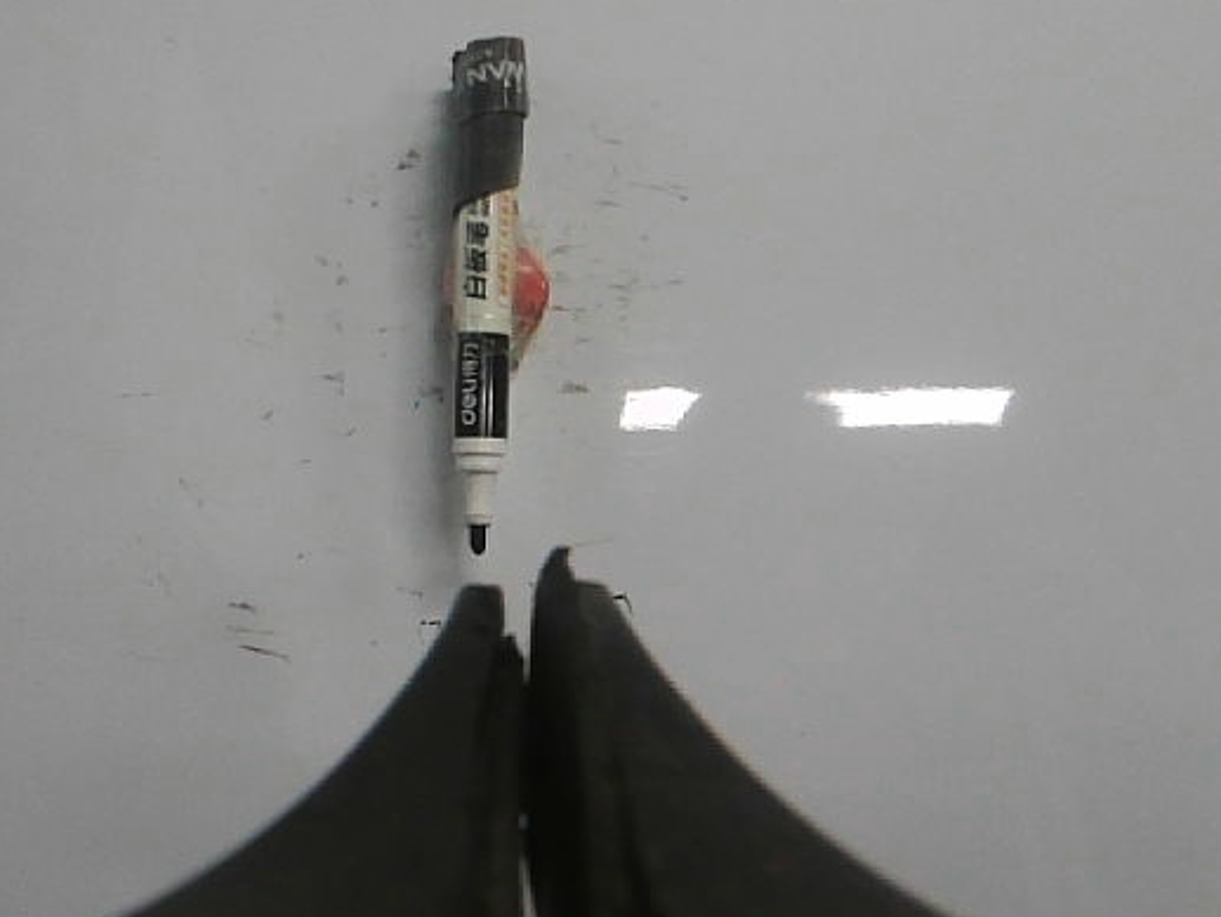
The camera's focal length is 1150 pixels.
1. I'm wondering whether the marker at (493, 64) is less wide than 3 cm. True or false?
True.
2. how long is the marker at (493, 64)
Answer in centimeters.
Approximately 12.8 cm.
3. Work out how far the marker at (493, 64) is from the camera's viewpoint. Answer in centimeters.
Approximately 30.7 cm.
